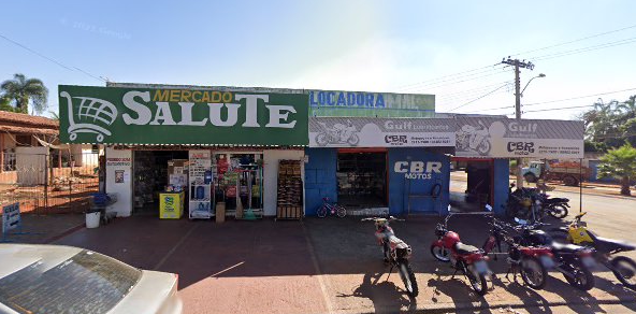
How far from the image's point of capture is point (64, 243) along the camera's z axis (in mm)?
8524

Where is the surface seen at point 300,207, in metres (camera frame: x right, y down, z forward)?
(-0.59, 1.69, 11.34)

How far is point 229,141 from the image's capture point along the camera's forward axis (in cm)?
1019

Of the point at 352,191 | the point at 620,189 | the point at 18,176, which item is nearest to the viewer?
the point at 352,191

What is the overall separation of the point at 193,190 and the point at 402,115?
1098cm

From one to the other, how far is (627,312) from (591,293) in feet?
2.22

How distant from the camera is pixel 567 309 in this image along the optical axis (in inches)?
214

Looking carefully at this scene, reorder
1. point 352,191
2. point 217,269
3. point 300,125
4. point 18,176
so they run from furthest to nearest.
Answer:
point 18,176
point 352,191
point 300,125
point 217,269

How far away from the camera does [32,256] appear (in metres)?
3.17

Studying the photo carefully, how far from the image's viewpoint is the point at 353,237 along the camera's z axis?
9403 mm

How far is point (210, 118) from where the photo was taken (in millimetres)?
10119

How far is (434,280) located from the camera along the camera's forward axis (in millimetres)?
6495

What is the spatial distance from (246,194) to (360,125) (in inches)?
188

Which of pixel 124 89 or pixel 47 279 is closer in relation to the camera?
pixel 47 279

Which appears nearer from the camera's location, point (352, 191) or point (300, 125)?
point (300, 125)

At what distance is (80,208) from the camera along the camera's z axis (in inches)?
496

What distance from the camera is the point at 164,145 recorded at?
35.7ft

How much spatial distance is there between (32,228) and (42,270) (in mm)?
9041

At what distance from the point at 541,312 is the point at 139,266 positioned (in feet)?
24.5

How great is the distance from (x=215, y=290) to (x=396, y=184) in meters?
8.46

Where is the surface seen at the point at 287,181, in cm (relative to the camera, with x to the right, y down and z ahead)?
(-105, 83, 1158)

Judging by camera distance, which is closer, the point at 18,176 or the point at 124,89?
the point at 124,89

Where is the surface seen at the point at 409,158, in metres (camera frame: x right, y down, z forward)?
(3.53, 0.06, 12.70)
